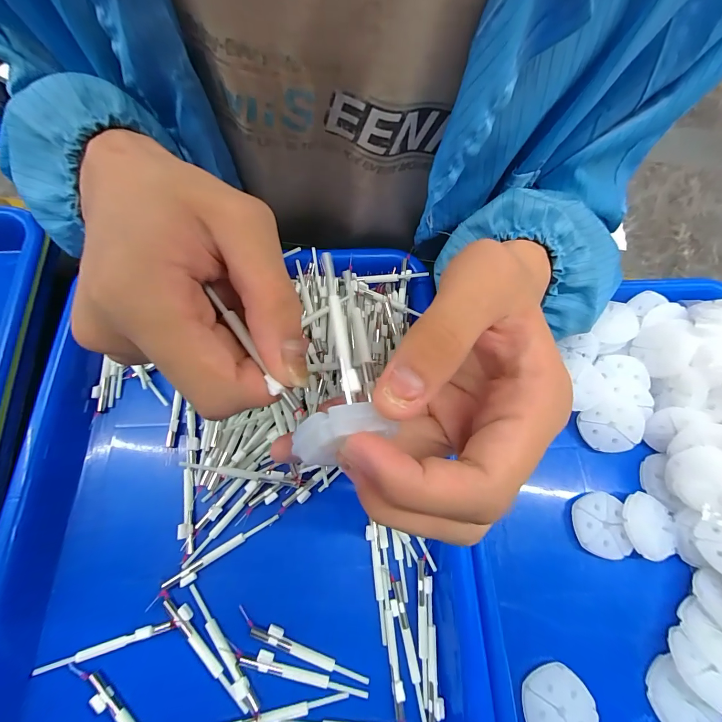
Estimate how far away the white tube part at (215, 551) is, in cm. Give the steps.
Edge pixels: (170, 589), (274, 514)
Real span ≈ 7.4 cm
Apparent span = √((274 − 170)² + (589 − 514)²) = 128 px
Focal length ≈ 350 px
Depth = focal length × real span ÷ apparent span = 350 × 7.4 ÷ 128 = 20.2 cm
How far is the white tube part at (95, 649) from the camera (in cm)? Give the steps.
Edge pixels: (31, 675), (172, 623)
Real span ≈ 7.8 cm
Apparent span = √((172 − 31)² + (675 − 623)²) = 150 px
Depth = focal length × real span ÷ apparent span = 350 × 7.8 ÷ 150 = 18.2 cm
